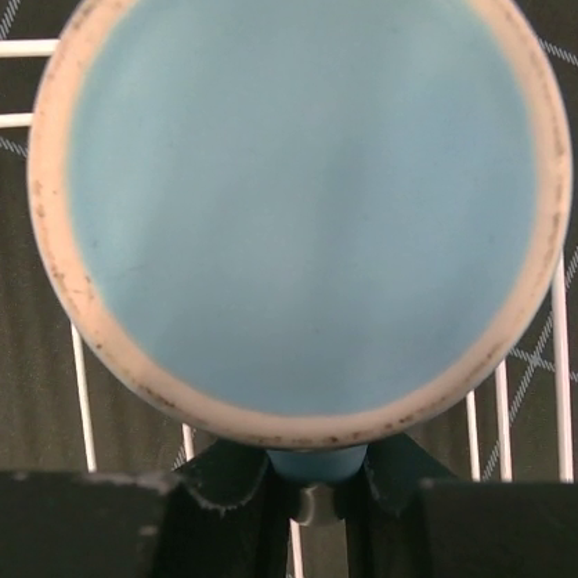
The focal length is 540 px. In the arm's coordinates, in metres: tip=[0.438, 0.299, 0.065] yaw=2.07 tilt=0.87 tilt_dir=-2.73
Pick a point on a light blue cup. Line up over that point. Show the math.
Light blue cup: pixel (300, 195)
Spot straight below the gripper: (307, 372)
Error right in the picture ~ -0.010 m
Error up in the picture ~ 0.034 m
Picture right, in the arm's axes = (cos(yaw), sin(yaw)) = (cos(2.07), sin(2.07)) = (-0.479, 0.878)
Picture up, in the arm's axes = (-sin(yaw), cos(yaw)) = (-0.878, -0.479)
Move = error right * picture right + error up * picture up = -0.010 * (-0.479, 0.878) + 0.034 * (-0.878, -0.479) = (-0.025, -0.025) m
Goal = tip + move = (0.438, 0.299) + (-0.025, -0.025) = (0.413, 0.274) m
Length of the move = sqrt((-0.025)**2 + (-0.025)**2) = 0.035 m
Lined up already (within 0.02 m)? 0.035 >= 0.02, so no
